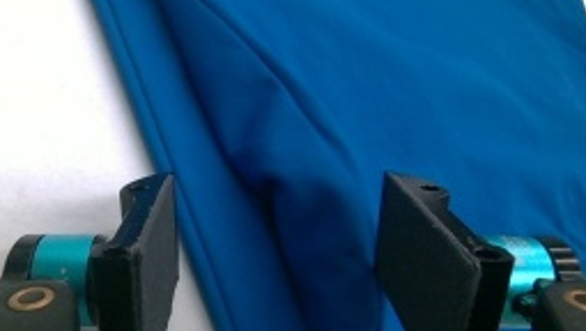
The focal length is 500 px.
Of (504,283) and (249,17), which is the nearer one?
(504,283)

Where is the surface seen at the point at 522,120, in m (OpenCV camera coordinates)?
(0.103, -0.020, 0.243)

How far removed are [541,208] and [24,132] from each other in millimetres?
190

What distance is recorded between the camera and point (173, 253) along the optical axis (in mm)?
96

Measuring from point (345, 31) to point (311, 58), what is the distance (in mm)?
28

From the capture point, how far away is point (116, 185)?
0.11 meters

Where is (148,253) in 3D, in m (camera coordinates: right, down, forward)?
(-0.021, 0.013, 0.071)

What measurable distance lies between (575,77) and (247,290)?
0.28m

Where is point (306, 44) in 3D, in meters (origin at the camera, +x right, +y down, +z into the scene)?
(0.004, -0.039, 0.169)

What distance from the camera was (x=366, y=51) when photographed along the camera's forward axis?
0.19 m

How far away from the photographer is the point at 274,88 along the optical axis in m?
0.13

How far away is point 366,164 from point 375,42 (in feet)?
0.20

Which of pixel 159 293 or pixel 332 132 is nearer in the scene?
pixel 159 293

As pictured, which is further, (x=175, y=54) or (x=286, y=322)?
(x=175, y=54)

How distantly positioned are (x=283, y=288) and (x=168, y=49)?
0.238 feet

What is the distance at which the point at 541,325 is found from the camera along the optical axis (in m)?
0.07

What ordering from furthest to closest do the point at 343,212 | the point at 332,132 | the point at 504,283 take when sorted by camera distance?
1. the point at 332,132
2. the point at 343,212
3. the point at 504,283

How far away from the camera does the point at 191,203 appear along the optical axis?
0.387ft

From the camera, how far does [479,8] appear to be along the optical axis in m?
0.29

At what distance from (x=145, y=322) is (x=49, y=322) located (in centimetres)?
1.5

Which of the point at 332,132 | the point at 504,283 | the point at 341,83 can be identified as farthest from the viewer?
the point at 341,83

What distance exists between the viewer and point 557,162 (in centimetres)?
23.6

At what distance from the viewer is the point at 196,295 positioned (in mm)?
108
